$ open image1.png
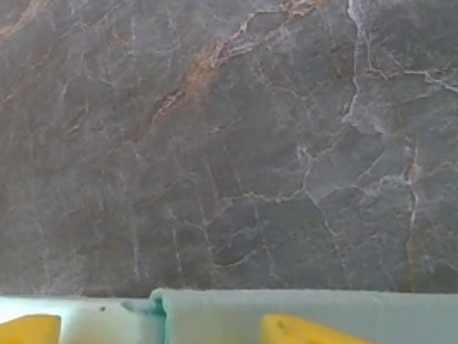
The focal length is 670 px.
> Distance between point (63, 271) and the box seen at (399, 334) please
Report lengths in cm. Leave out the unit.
17.3
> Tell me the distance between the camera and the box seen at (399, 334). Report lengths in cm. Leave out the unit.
12.8
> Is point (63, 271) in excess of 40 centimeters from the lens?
no
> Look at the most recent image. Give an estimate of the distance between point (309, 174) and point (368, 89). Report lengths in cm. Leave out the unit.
3.0
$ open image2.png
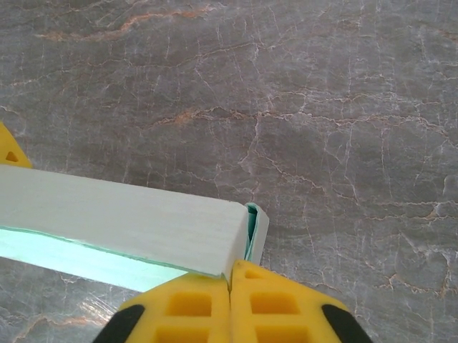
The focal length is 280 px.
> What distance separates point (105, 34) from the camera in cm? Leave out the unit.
26.3
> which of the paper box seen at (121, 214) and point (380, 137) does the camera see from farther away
point (380, 137)
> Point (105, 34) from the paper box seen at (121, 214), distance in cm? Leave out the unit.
23.3
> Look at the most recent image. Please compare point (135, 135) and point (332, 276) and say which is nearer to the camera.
point (332, 276)
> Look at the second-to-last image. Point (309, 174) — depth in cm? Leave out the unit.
19.6
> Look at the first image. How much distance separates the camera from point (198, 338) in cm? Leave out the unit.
9.2
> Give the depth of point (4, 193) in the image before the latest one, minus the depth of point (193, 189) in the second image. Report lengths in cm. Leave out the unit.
8.8
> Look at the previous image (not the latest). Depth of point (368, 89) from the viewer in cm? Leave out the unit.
18.5
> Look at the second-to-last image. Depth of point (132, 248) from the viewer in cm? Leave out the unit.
24.4
